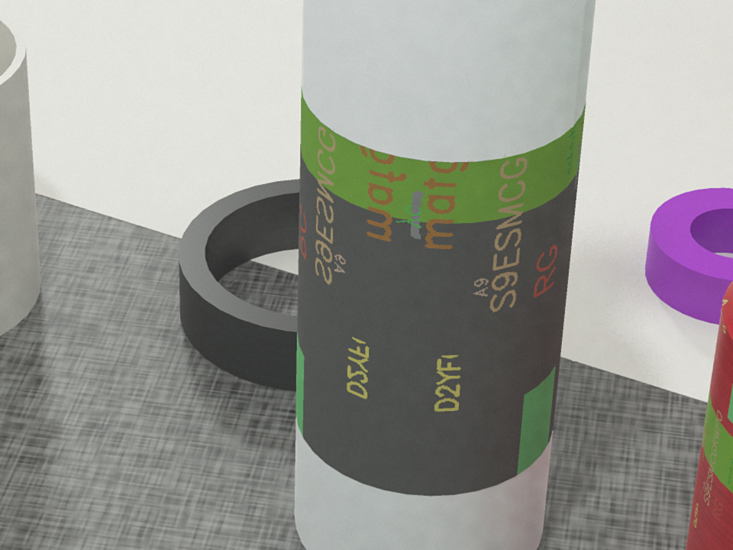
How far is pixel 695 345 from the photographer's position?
75.7 centimetres

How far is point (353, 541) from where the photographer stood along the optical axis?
0.643 meters

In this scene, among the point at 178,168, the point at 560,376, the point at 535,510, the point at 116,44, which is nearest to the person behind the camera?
the point at 535,510

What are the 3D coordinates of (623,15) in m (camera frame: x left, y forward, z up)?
(-0.110, 0.953, 0.111)

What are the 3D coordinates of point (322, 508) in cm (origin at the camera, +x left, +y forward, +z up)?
(1.3, 64.7, -6.8)

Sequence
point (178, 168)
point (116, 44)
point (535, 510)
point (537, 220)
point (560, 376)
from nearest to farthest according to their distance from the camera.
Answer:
point (537, 220)
point (535, 510)
point (560, 376)
point (178, 168)
point (116, 44)

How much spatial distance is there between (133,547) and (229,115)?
0.255 meters

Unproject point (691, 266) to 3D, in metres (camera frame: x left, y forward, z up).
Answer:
(-0.111, 0.762, 0.003)

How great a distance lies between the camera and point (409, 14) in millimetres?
544

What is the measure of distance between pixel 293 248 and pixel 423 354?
20.6 centimetres

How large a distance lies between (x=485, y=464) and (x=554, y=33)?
13.4 cm

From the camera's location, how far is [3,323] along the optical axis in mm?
748

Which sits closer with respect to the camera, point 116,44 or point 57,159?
point 57,159

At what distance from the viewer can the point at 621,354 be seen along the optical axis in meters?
0.751

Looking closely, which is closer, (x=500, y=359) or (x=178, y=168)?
(x=500, y=359)

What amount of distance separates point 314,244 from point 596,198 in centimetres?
25.2

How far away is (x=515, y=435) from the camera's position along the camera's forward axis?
2.048 feet

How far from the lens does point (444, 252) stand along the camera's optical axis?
579 mm

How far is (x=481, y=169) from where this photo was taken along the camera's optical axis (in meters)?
0.566

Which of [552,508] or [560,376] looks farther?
[560,376]

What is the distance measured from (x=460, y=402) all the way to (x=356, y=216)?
0.063 meters

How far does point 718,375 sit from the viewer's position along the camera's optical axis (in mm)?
575

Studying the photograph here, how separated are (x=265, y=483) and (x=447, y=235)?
146 millimetres
